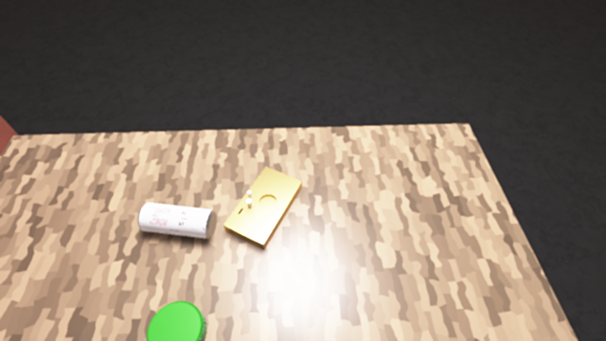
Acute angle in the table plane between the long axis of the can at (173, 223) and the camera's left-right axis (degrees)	7
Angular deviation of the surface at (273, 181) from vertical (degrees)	90
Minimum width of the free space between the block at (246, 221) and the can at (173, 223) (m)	0.019
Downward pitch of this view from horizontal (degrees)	52
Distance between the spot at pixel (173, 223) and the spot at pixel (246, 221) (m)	0.131
